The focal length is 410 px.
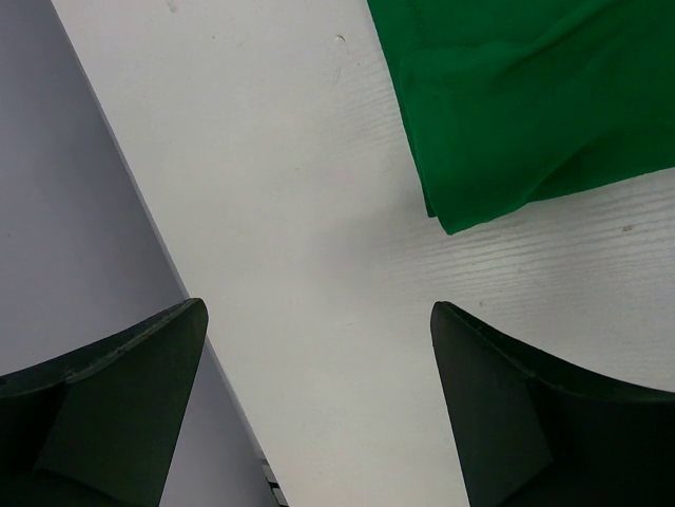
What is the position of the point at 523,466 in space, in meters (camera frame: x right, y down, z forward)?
(0.038, 0.041, 0.081)

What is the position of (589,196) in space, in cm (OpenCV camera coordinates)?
(11.2, -2.7, 17.8)

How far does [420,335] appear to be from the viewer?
0.245 m

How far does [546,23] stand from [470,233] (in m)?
0.094

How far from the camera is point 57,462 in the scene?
7.0cm

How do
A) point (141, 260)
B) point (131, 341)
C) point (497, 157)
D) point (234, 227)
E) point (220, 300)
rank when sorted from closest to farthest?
1. point (131, 341)
2. point (497, 157)
3. point (234, 227)
4. point (220, 300)
5. point (141, 260)

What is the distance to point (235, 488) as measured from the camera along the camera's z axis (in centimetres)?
40.2

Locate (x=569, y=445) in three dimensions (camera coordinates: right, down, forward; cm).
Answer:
(3.8, 3.0, 6.6)

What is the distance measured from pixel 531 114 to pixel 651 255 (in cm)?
8.1

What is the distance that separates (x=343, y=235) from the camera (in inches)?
9.58

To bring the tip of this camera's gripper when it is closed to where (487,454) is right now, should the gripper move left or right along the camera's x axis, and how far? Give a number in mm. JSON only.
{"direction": "right", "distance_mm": 43}

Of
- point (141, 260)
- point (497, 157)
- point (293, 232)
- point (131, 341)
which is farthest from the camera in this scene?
point (141, 260)

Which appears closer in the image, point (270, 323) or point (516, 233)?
point (516, 233)

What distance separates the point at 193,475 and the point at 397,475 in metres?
0.191

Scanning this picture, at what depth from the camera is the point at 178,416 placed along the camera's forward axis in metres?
0.127

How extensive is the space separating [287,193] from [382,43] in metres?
0.099

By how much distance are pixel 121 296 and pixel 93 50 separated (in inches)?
7.36

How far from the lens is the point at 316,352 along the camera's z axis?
29.0 centimetres

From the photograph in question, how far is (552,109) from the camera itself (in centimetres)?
16.4

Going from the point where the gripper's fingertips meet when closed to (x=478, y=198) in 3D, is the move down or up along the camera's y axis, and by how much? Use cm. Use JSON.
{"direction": "up", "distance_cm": 4.5}

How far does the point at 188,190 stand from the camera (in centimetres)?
28.8

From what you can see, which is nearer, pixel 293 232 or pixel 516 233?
pixel 516 233

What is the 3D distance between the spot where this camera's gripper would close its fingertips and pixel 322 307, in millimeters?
124

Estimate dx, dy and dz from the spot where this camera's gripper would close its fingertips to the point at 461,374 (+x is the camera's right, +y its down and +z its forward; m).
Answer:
(0.042, 0.016, -0.033)

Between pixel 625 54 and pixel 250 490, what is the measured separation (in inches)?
17.71

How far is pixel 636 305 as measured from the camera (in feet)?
0.609

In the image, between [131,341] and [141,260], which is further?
[141,260]
